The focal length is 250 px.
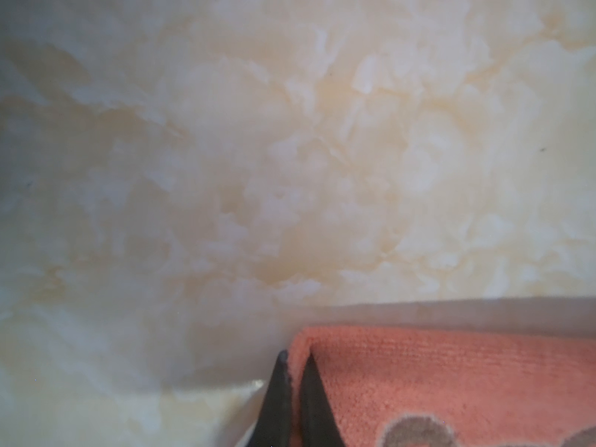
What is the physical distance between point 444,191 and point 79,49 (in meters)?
0.14

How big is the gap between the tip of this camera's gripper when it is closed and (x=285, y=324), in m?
0.01

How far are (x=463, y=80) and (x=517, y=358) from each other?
100 mm

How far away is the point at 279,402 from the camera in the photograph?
2.70 inches

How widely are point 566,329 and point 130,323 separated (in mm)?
176

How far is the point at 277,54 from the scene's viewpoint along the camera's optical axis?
87 mm

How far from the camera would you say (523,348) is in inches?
3.83

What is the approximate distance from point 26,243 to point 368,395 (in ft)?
0.45

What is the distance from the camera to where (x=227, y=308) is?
9.6 centimetres

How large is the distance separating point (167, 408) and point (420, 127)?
0.464 ft

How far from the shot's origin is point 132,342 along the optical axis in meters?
0.10

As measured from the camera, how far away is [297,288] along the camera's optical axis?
0.10 meters

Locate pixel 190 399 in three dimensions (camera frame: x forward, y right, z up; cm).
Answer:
(10.0, -4.3, -6.6)

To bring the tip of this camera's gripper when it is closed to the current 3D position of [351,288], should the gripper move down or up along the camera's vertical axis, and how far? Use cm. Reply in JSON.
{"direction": "up", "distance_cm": 2.7}

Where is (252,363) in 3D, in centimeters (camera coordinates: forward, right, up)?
(10.0, -1.8, -5.2)

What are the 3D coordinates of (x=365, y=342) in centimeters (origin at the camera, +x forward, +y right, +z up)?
(9.5, 2.5, -4.2)

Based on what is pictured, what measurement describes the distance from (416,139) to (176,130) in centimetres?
8.7

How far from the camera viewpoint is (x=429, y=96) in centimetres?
9.1

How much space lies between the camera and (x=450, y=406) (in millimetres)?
99

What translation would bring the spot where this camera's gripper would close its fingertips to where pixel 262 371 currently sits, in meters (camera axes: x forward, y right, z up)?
(0.006, -0.012, -0.005)

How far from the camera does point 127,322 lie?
0.10m

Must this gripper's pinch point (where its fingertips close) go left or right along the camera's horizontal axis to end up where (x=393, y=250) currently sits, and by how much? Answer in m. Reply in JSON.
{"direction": "right", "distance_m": 0.039}
